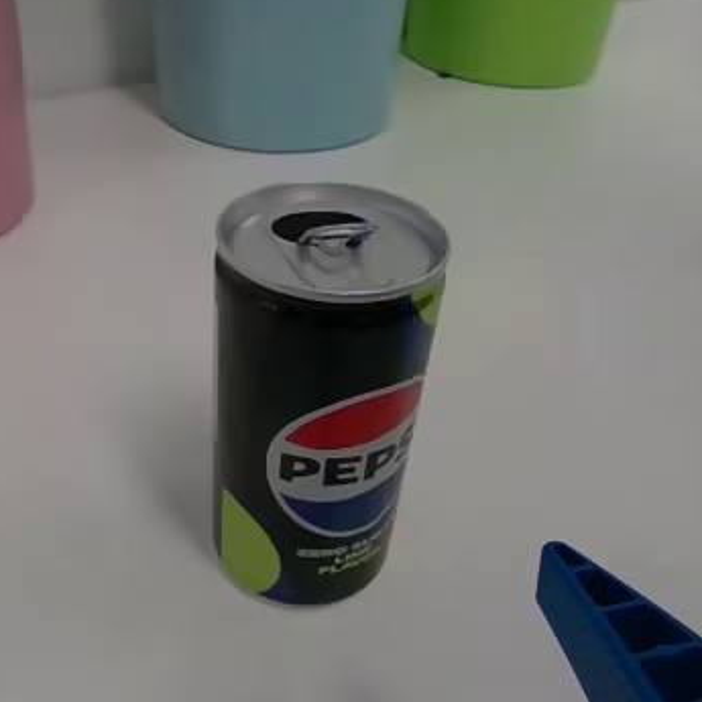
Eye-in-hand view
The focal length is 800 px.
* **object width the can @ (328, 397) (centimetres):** 4.9
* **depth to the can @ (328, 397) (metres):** 0.173
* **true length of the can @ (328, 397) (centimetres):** 11.1
